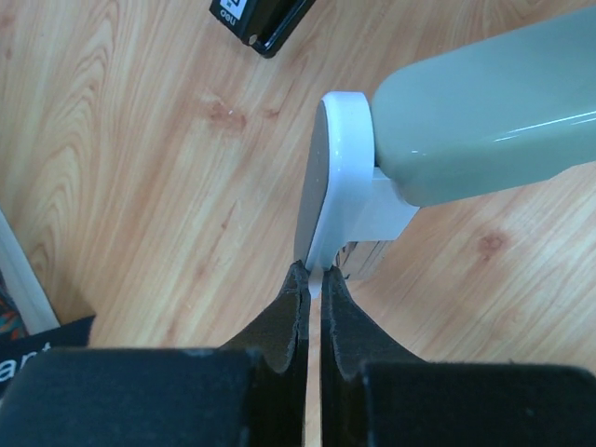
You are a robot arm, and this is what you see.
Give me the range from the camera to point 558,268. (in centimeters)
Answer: 19.8 cm
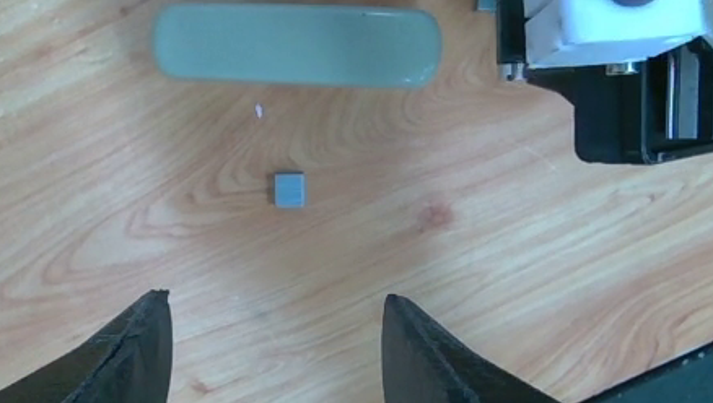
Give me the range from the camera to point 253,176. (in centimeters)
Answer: 30.2 cm
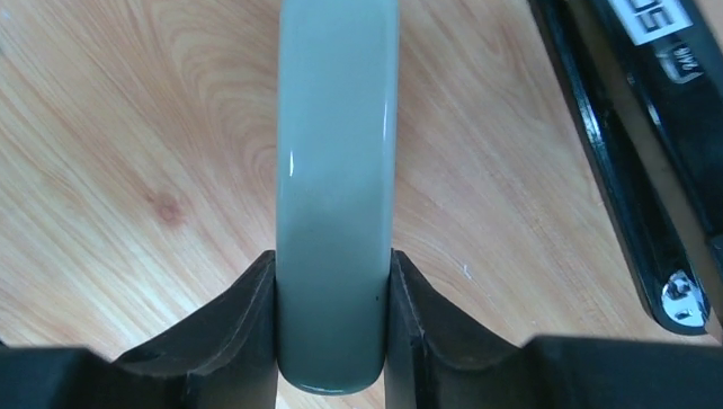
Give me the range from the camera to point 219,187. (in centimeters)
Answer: 19.3 cm
